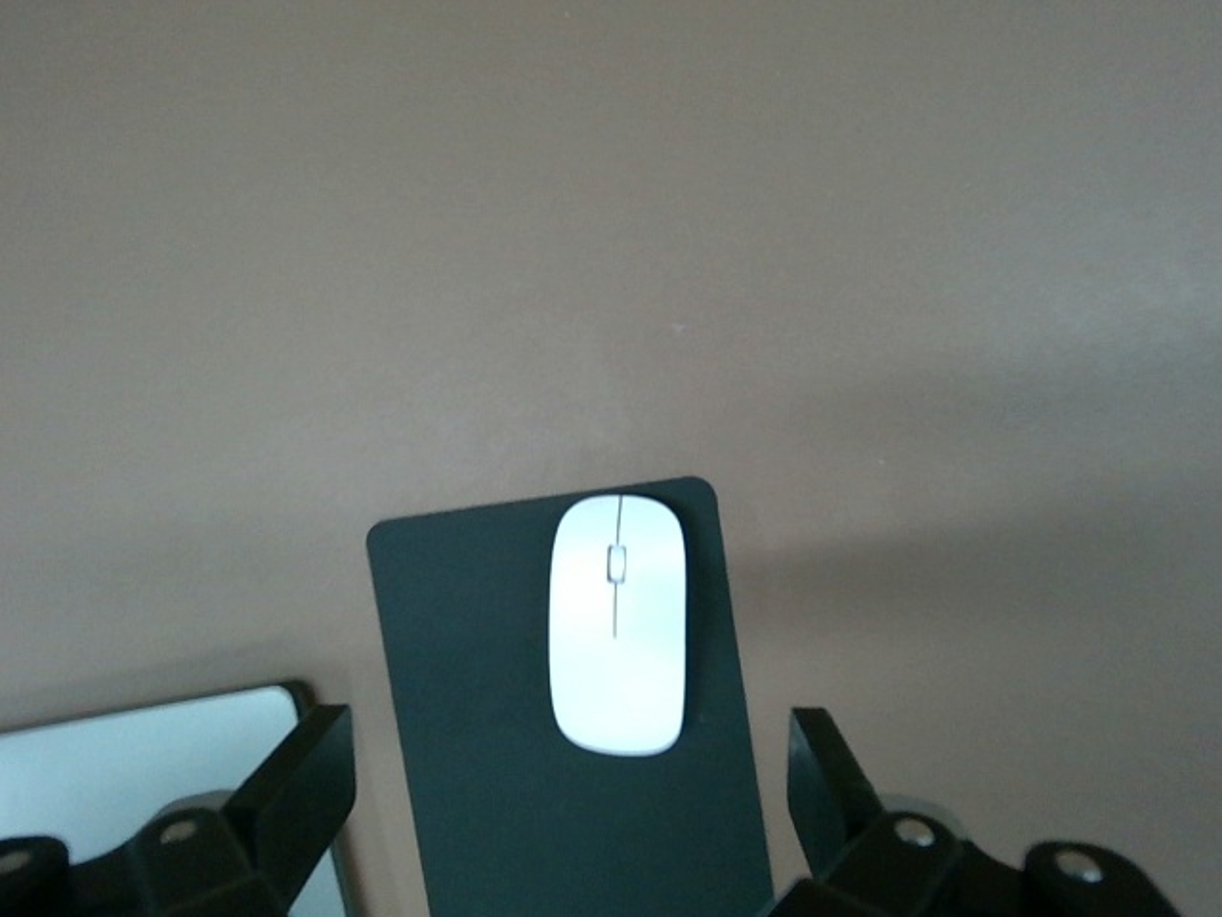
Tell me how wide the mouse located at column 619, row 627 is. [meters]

0.06 m

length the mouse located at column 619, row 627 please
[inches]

4 in

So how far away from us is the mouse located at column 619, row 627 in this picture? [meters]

0.30 m

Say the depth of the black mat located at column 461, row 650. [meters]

0.34 m

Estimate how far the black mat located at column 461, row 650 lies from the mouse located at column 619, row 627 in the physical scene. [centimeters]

8 cm

